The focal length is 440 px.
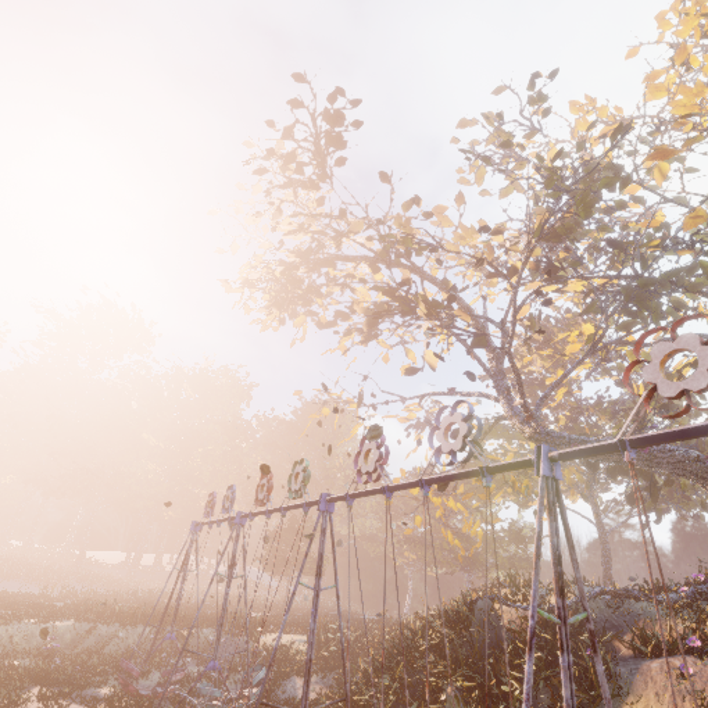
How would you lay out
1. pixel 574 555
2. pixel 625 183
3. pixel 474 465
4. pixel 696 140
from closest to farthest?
pixel 574 555, pixel 696 140, pixel 625 183, pixel 474 465

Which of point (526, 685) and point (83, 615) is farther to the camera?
point (83, 615)

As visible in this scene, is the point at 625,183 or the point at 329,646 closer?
the point at 625,183

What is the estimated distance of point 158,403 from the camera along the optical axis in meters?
67.7

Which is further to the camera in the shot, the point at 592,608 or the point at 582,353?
the point at 582,353

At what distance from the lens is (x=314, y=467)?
67774 mm

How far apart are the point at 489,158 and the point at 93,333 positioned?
72114 mm

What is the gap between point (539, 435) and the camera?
1878 cm

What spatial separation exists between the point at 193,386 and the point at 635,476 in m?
74.8

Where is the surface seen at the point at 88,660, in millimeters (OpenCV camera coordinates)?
(-11940, 13805, 18995)

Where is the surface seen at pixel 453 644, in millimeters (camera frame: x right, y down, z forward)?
(2889, 8504, 12374)

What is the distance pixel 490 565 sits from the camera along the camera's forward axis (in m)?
46.8

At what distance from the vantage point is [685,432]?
15.1 feet

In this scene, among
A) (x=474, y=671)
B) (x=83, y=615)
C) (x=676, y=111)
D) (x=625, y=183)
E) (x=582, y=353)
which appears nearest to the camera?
(x=474, y=671)

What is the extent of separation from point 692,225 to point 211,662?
876 inches

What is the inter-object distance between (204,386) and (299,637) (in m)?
52.3

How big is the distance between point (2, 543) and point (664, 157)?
8304 centimetres

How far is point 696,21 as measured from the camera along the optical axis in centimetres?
2537

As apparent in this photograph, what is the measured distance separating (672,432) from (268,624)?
30.2m

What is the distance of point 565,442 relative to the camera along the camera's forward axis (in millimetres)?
17908

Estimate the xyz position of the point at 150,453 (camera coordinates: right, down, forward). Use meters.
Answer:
(-30.73, 15.27, 66.12)

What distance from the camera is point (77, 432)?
6038cm

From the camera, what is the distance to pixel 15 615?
22853 millimetres
